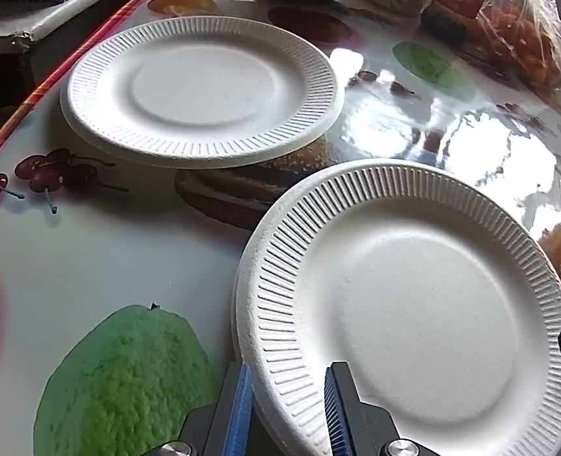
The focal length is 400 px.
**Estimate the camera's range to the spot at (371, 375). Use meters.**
0.148 meters

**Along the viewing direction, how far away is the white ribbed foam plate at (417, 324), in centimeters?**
16.7 centimeters

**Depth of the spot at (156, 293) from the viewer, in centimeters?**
15.7 centimeters

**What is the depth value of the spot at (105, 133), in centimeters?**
18.6 centimeters

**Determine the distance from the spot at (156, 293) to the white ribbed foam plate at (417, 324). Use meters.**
0.114 meters

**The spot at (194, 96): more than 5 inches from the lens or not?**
yes

